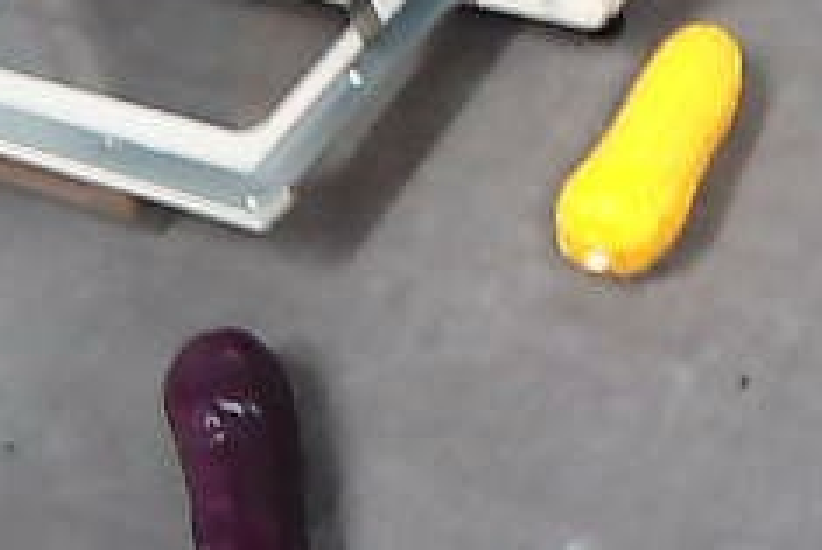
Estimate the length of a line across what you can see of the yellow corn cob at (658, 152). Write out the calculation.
Actual span ≈ 4.1 cm
Opposite edges: (614, 122), (701, 181)
Span in pixels = sqrt((701 - 614)^2 + (181 - 122)^2) = 105 px
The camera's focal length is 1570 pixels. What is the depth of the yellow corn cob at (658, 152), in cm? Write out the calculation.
Depth = focal length * actual span / span in pixels = 1570 * 4.1 / 105 = 61.3 cm
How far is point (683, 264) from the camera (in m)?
0.612
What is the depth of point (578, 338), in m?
0.596
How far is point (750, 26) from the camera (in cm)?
69.4
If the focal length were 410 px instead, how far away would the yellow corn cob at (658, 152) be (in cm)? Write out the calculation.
Depth = focal length * actual span / span in pixels = 410 * 4.1 / 105 = 16.0 cm
